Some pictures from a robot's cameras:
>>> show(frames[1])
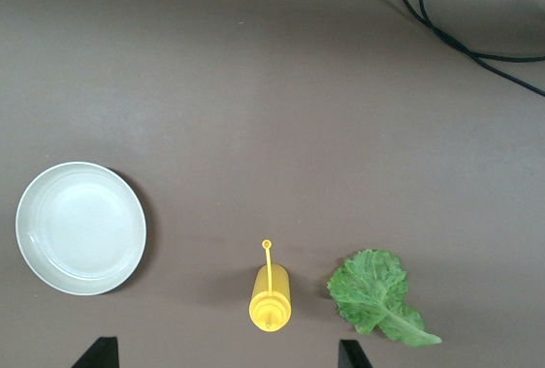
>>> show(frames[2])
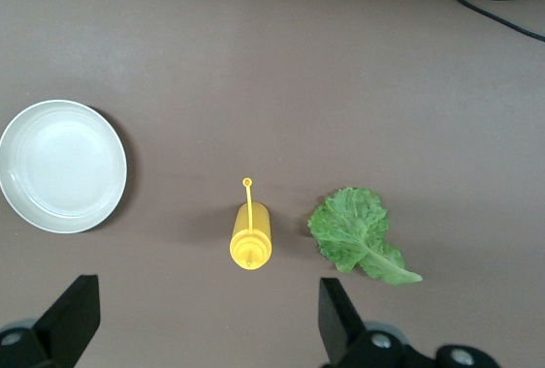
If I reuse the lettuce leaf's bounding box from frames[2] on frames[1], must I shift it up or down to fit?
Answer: down
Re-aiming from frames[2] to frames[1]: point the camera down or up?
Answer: up
